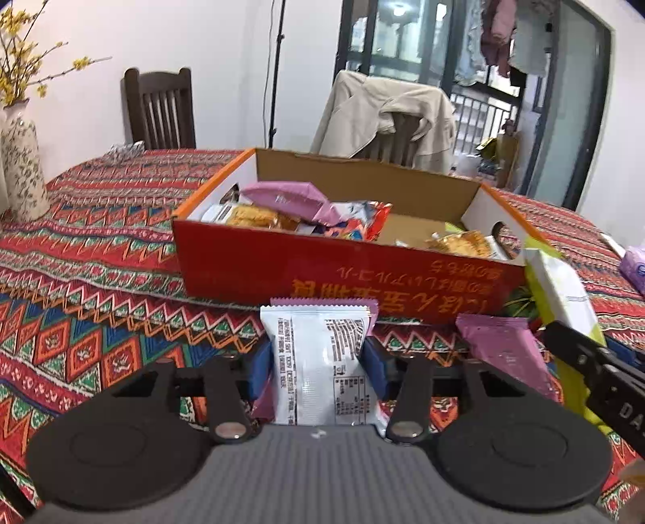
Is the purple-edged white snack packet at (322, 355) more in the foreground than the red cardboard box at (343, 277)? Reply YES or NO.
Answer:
YES.
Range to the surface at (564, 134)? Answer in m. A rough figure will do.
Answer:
1.74 m.
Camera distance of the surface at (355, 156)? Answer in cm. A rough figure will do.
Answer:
117 cm.
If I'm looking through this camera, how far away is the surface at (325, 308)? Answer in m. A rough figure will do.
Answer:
0.16 m.
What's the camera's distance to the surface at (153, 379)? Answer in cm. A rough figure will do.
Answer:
8 cm.
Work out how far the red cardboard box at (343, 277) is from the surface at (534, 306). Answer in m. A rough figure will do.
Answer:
0.18 m.
